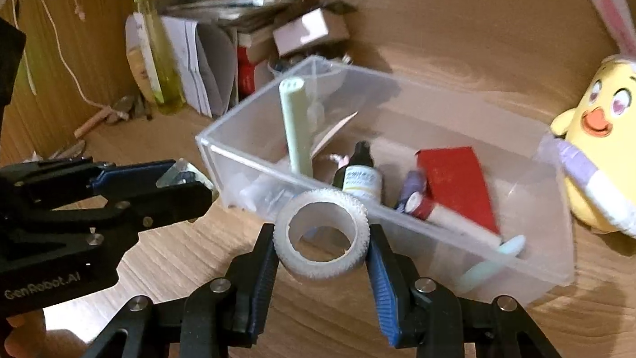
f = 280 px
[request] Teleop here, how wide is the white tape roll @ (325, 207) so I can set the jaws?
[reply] 1.5 in.
